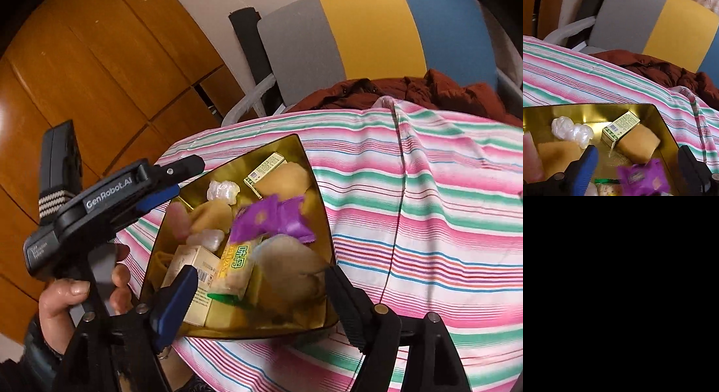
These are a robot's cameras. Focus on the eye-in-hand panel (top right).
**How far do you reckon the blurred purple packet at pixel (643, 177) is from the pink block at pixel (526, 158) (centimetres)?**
About 16.0cm, straight-line.

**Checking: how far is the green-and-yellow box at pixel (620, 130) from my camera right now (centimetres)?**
Its depth is about 24.8cm.

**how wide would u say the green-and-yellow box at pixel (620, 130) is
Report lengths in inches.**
That'd be about 1.3in.

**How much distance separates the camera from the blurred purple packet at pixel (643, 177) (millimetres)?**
I'd say 184mm.

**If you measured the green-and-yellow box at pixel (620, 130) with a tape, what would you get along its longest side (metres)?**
Around 0.078m long.

